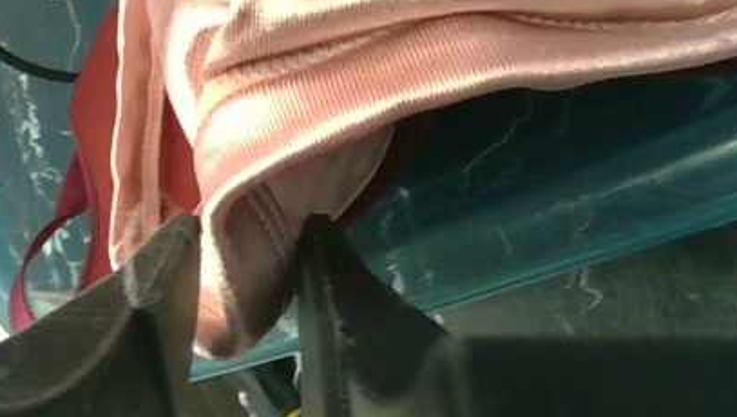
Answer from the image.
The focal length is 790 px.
Guess how far pixel (216, 67) is from the lens. I'd estimate 12 cm.
I'm wondering how far pixel (156, 374) is from pixel (475, 22). Just about 7 cm.
What distance separates pixel (475, 22) from the camera? The depth is 12 cm.
